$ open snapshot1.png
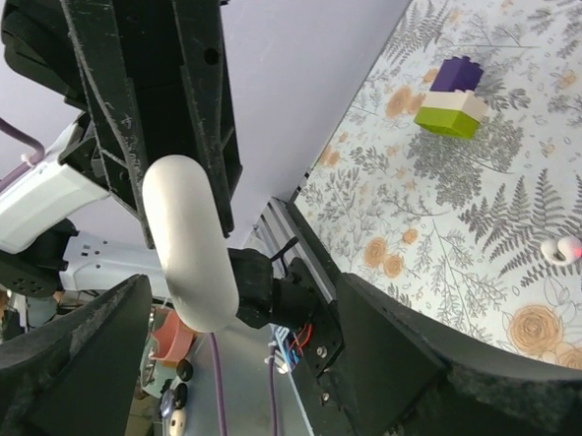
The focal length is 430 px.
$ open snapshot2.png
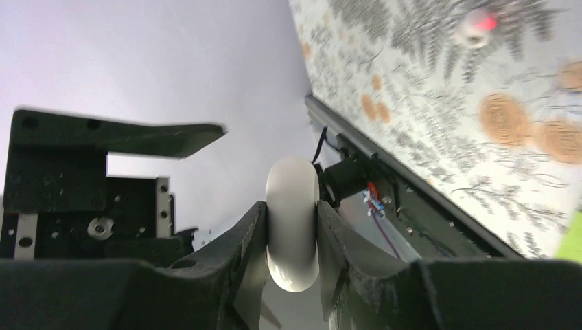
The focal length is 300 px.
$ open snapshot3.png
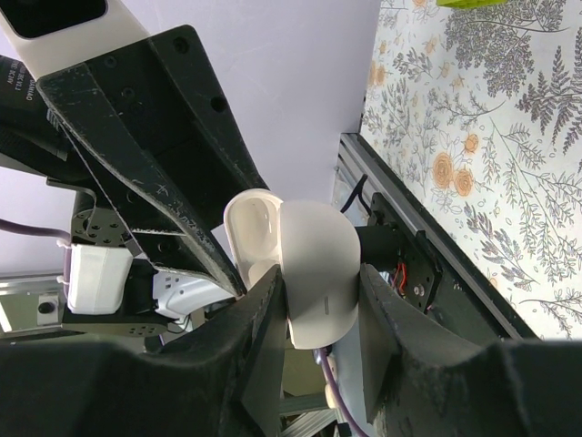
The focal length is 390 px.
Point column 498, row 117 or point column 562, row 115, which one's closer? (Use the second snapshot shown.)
point column 562, row 115
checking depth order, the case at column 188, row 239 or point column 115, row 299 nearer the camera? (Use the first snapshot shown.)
point column 115, row 299
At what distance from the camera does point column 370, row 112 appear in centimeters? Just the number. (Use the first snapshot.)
66.7
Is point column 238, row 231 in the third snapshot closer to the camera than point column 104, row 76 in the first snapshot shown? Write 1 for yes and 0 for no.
1
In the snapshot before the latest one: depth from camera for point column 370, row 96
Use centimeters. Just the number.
39.2
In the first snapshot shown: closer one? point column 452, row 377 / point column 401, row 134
point column 452, row 377
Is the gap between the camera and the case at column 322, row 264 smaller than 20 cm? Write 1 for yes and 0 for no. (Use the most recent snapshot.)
1
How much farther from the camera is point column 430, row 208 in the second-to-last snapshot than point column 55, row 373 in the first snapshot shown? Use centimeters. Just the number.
28.4
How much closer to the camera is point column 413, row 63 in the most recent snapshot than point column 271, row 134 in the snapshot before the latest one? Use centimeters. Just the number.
31.3
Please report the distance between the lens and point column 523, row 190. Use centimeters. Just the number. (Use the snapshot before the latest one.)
21.4
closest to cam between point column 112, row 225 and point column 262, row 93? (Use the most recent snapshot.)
point column 112, row 225
